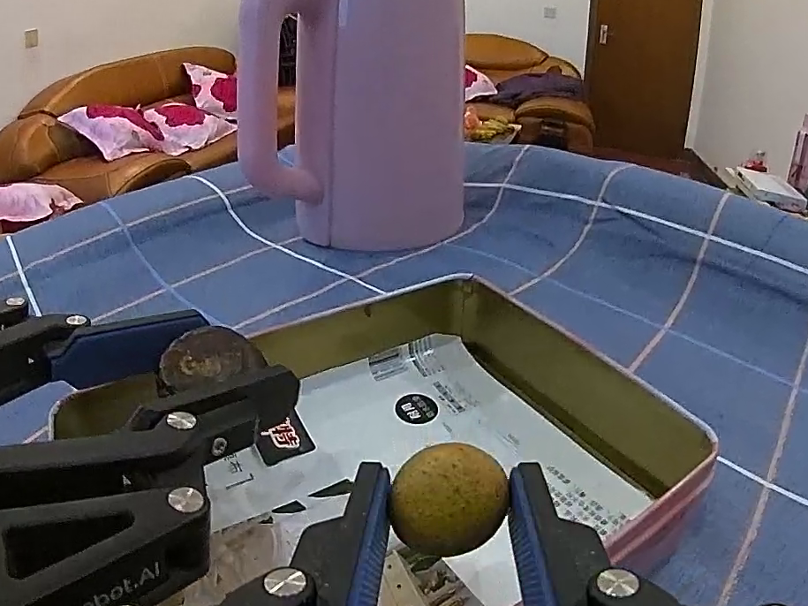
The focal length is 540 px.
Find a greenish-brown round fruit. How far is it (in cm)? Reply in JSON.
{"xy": [449, 488], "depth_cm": 11.0}
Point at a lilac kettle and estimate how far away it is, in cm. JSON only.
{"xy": [376, 178], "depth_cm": 37.1}
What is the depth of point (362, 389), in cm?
24.8
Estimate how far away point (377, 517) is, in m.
0.102
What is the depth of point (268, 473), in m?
0.206
